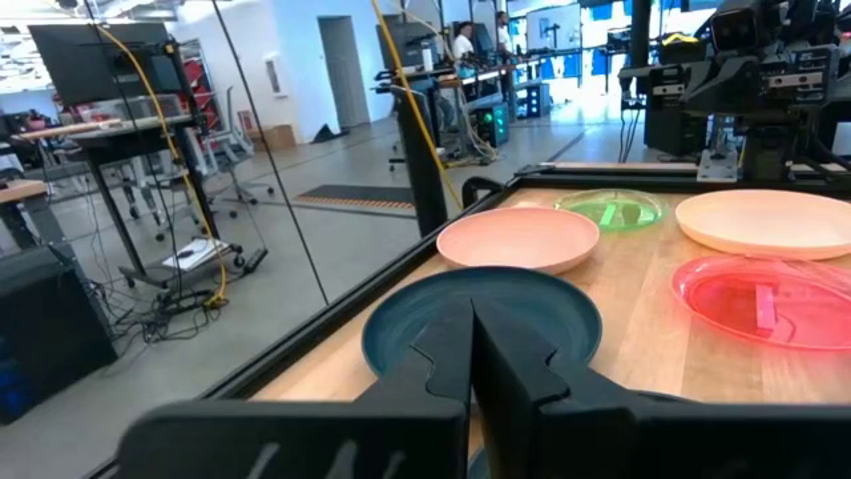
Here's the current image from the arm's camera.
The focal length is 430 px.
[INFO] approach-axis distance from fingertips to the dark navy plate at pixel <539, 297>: 27.1 centimetres.
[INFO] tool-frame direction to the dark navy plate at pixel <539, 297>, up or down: Down.
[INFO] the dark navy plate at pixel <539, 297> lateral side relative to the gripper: Right.
